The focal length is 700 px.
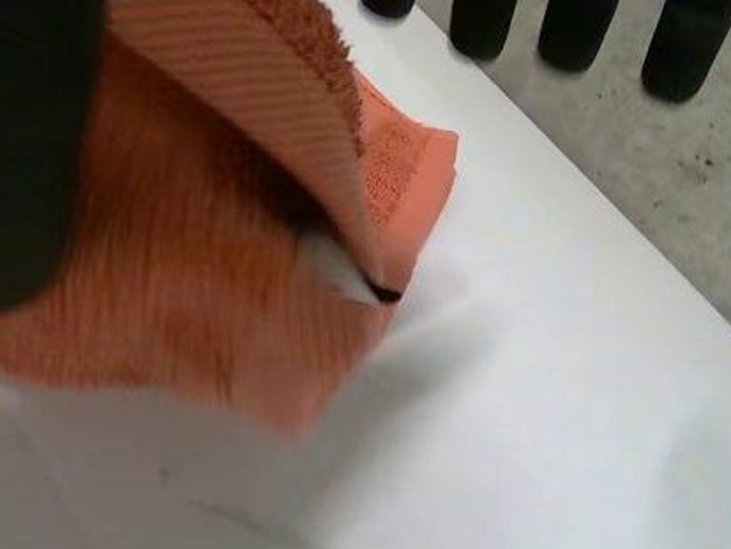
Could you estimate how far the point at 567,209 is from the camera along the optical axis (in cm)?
47.9

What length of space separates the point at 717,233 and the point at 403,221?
1.282ft

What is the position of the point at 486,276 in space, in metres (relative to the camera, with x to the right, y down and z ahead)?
(0.054, 0.001, 0.313)

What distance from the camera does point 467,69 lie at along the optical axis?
1.912 feet

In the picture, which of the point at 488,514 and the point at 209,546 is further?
the point at 488,514

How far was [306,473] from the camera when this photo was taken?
0.18m

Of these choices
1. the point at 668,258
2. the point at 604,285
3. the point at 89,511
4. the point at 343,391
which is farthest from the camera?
the point at 668,258

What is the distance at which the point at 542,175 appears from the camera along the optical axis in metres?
0.49

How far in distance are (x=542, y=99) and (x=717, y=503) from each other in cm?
40.7

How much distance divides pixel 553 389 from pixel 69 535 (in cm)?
19.6

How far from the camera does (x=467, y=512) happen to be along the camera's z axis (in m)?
0.20

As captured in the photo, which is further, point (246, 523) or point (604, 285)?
point (604, 285)

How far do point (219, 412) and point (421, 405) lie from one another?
72mm

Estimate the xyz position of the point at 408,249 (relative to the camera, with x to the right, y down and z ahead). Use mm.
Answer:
(17, -10, 267)

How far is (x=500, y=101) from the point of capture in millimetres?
579

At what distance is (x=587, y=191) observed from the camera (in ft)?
1.83

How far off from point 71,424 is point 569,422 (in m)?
0.19

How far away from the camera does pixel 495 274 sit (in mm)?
320

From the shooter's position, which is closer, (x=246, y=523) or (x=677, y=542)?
(x=246, y=523)

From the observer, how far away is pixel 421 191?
1.003 ft

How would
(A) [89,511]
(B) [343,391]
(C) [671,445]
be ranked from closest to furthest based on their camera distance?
1. (A) [89,511]
2. (B) [343,391]
3. (C) [671,445]

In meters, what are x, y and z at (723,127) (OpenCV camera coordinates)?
(0.285, -0.117, 0.544)

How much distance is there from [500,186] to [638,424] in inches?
6.46
